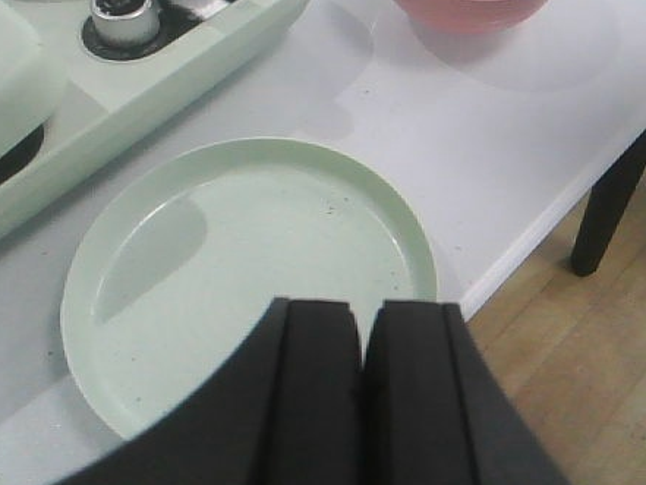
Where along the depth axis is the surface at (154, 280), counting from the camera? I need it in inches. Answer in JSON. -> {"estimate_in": 15.1}
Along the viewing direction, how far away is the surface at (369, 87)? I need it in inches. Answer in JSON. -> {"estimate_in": 18.3}
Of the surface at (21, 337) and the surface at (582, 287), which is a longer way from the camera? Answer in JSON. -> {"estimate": "surface at (582, 287)"}
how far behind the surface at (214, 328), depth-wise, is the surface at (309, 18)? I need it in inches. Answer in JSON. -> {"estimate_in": 5.1}
